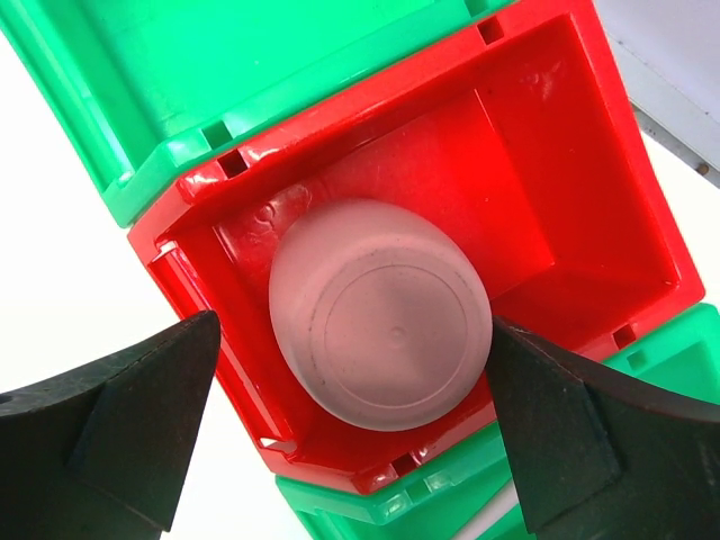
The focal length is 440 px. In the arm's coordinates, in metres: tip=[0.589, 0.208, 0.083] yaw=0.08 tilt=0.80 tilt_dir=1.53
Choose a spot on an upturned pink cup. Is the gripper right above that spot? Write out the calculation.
Upturned pink cup: pixel (383, 326)
Going straight down, the gripper lands at: (349, 324)
Offset right in the image ≈ 0.004 m
Offset up in the image ≈ 0.008 m
Image right, in the arm's axes = (cos(yaw), sin(yaw)) = (cos(0.08), sin(0.08)) = (0.997, 0.080)
Image up, in the arm's axes = (-sin(yaw), cos(yaw)) = (-0.080, 0.997)
Move = offset right × image right + offset up × image up = 0.004 × (0.997, 0.080) + 0.008 × (-0.080, 0.997) = (0.003, 0.008) m
Target = tip + move = (0.589, 0.208) + (0.003, 0.008) = (0.592, 0.216) m
Distance to move = √(0.003² + 0.008²) = 0.009 m
Lined up (within 0.02 m)? 0.009 < 0.02, so yes
